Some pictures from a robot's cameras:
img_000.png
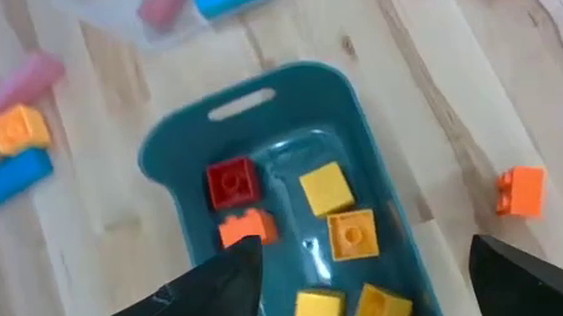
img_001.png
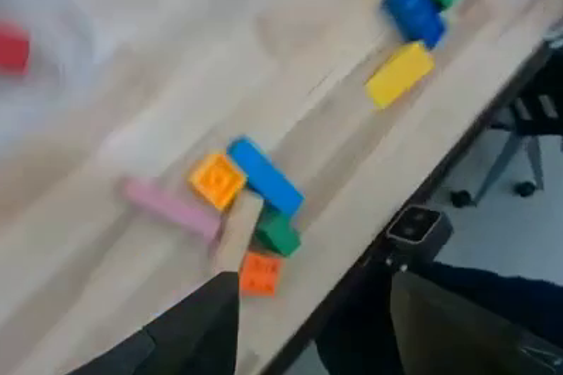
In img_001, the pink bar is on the left.
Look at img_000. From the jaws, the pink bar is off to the left as seen in the photo.
